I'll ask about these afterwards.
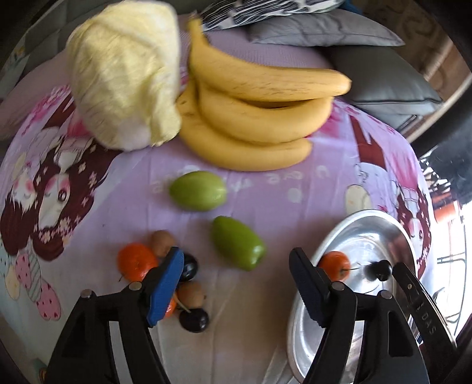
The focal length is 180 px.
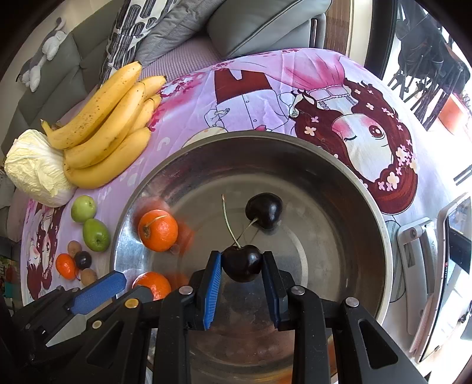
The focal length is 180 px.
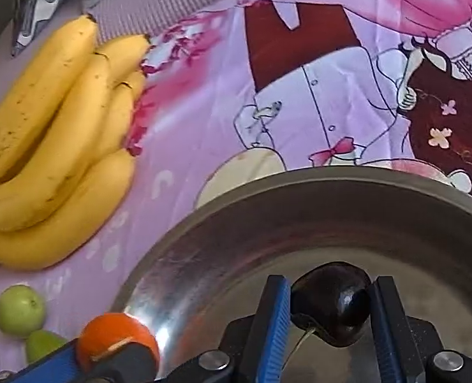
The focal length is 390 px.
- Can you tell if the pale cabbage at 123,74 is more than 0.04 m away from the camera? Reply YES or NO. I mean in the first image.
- YES
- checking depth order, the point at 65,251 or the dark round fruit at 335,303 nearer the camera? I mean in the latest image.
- The dark round fruit at 335,303
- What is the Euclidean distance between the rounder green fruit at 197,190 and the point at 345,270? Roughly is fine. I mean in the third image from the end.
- 0.16 m
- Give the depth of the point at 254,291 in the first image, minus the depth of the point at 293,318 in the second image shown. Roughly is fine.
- 0.09 m
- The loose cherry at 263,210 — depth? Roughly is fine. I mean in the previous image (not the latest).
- 0.13 m
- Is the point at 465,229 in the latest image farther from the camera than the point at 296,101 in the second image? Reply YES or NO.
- NO
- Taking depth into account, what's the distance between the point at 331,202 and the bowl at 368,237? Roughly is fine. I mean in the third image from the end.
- 0.08 m
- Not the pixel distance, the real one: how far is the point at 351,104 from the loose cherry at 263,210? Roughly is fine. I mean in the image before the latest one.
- 0.18 m
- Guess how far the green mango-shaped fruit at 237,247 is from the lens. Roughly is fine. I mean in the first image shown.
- 0.15 m
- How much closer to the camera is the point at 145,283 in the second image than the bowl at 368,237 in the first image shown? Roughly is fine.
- 0.07 m
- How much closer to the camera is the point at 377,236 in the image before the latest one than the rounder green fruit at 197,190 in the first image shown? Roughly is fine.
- 0.06 m
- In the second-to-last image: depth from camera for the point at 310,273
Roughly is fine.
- 0.13 m
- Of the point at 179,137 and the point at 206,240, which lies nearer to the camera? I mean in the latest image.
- The point at 206,240
